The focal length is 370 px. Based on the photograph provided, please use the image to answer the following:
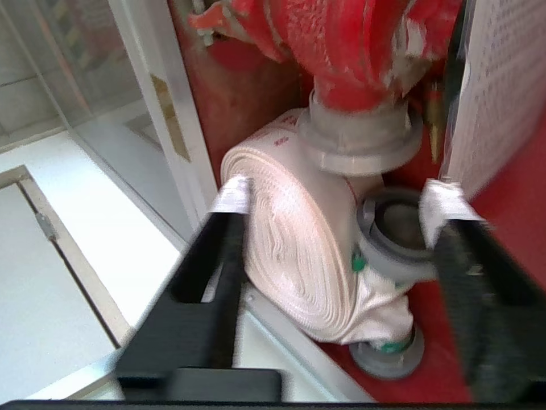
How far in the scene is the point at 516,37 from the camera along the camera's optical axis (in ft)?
0.541

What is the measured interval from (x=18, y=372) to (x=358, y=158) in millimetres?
667

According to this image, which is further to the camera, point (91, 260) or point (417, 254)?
point (91, 260)

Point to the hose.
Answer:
(291, 238)

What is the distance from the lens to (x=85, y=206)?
2.928 feet

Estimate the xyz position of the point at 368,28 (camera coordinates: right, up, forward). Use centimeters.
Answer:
(5.3, 9.7, 19.7)

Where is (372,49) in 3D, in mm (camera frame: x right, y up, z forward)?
(57, 89, 204)

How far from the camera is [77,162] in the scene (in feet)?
3.414

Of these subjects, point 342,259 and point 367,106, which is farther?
point 342,259

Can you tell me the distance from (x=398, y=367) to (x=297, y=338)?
140 millimetres

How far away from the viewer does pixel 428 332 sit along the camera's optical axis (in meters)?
0.494

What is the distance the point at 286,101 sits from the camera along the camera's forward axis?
0.446 meters

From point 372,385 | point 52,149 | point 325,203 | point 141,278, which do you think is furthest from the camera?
point 52,149

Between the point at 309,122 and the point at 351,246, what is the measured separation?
131mm

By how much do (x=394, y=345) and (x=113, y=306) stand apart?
0.476 meters

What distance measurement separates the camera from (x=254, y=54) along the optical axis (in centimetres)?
39.1

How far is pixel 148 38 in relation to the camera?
0.313m

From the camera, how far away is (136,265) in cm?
72.5
